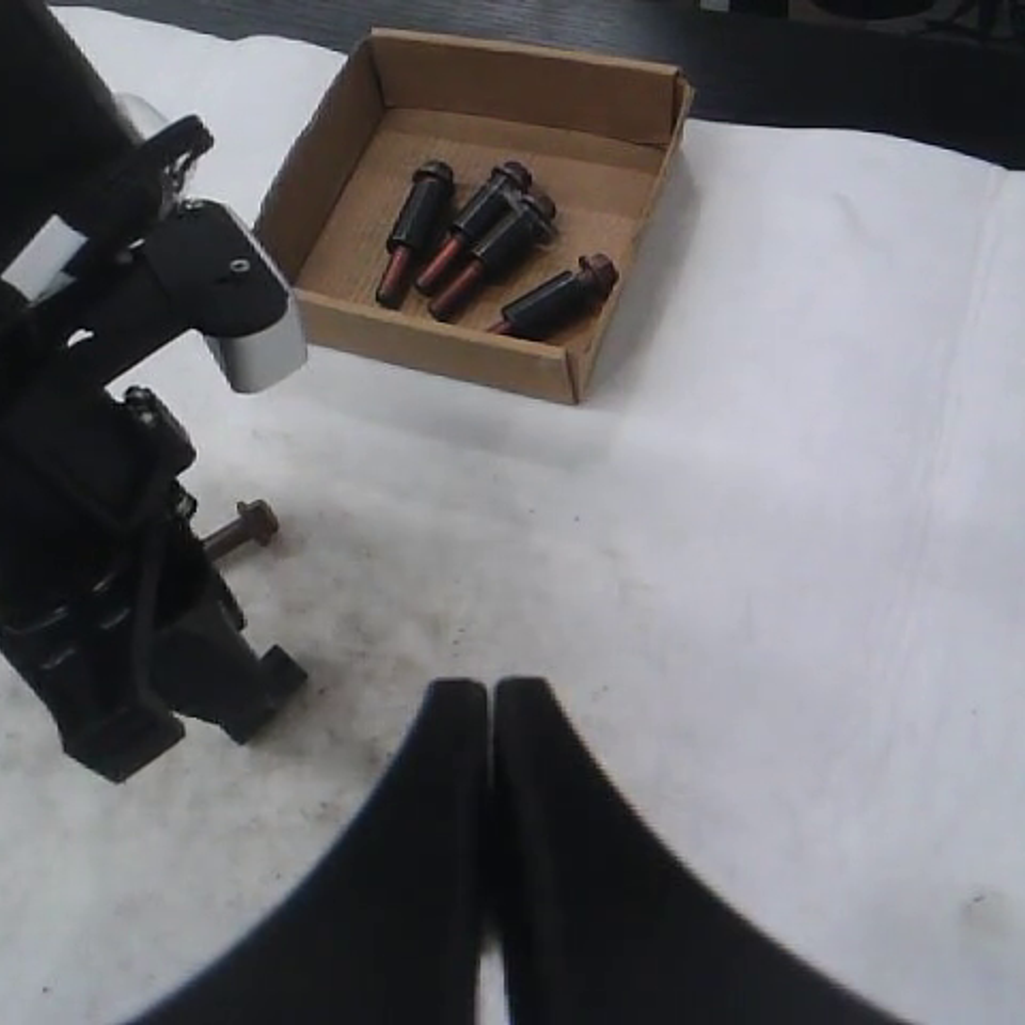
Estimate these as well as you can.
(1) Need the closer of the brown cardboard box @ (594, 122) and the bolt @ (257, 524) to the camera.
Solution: bolt
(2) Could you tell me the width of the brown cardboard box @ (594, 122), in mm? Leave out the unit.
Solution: 160
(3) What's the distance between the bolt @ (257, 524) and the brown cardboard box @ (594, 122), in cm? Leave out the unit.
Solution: 24.0
